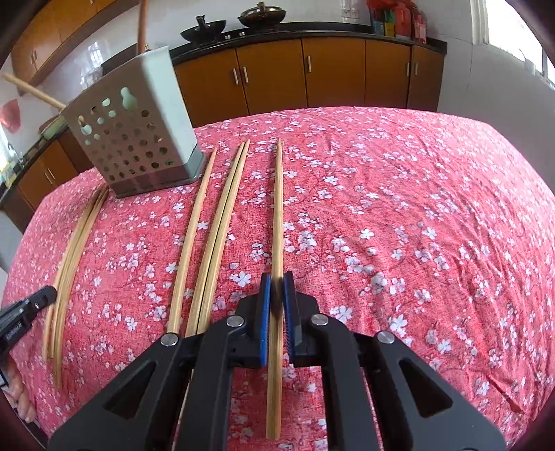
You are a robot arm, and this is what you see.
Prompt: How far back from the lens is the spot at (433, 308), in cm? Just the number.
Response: 10.2

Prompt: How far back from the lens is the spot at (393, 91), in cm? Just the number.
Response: 114.3

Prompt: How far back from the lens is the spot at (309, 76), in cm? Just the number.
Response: 106.8

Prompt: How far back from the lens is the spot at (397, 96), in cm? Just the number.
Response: 117.2

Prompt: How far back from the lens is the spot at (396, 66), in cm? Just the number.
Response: 98.5

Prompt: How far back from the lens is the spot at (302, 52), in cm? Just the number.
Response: 94.0

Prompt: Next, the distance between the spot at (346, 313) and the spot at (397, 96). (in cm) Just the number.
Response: 167.6

